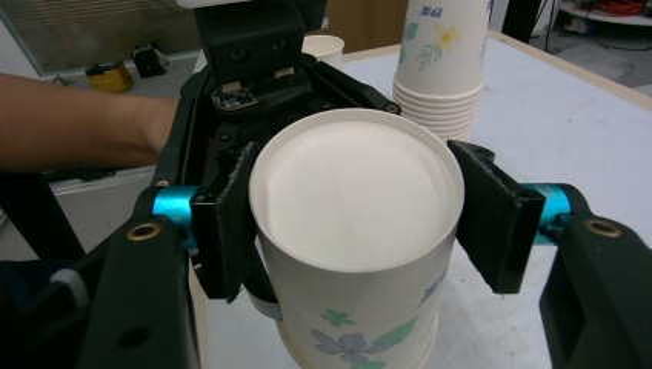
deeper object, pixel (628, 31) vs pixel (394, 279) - pixel (628, 31)
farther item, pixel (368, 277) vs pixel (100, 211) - pixel (100, 211)
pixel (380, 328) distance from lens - 0.09 metres
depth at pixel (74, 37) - 2.30 metres
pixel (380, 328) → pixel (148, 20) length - 2.83 metres
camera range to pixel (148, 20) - 2.33 metres
